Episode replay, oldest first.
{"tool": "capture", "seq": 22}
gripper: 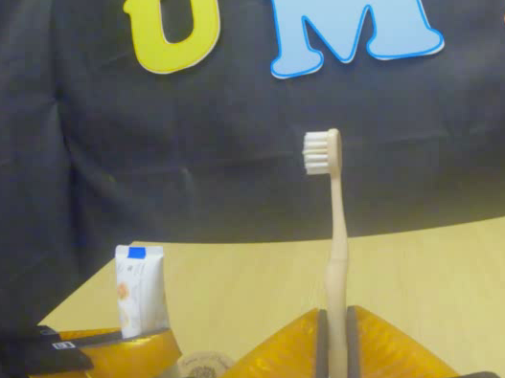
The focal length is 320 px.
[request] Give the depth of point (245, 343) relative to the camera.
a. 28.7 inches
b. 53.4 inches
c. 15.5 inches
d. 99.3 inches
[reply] c
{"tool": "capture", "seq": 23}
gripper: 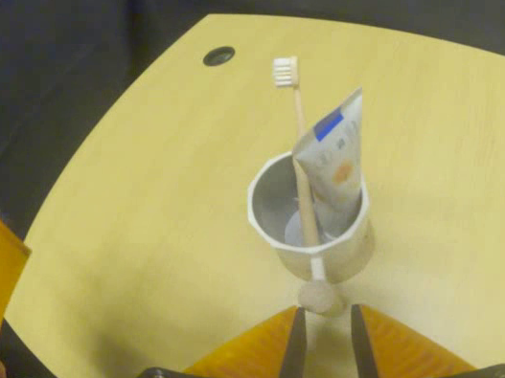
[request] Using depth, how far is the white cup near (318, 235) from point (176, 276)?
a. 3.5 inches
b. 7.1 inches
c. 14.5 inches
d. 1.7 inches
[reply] b
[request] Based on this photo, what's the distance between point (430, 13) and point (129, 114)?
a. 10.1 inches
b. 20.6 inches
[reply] b
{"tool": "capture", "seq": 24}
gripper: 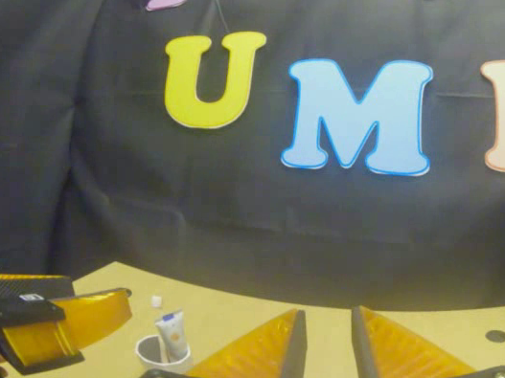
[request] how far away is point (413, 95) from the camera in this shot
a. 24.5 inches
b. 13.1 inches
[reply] a
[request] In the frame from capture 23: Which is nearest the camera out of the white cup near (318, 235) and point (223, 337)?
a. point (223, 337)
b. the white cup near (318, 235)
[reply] b
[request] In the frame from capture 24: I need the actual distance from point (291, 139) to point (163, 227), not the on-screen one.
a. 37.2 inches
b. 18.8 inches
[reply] b
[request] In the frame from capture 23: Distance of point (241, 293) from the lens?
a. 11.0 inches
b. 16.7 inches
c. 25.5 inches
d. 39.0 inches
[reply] a
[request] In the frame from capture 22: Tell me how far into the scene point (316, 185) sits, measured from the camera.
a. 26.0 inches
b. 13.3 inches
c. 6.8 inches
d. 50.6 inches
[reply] a
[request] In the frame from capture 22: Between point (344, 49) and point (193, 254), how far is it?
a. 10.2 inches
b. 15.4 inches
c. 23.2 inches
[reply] c
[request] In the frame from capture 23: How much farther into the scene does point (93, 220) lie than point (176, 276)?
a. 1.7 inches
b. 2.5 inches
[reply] b
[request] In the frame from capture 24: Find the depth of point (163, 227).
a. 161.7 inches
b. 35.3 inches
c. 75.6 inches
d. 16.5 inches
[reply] b
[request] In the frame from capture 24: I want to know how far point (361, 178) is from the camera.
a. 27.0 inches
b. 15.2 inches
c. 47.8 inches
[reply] a
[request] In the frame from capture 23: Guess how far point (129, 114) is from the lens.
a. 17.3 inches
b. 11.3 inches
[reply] a
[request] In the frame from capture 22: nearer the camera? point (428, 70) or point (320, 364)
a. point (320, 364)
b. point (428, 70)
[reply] a
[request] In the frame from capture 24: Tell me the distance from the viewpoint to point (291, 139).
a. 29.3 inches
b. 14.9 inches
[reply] a
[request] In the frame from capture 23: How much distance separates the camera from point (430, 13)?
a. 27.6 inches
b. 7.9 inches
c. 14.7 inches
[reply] c
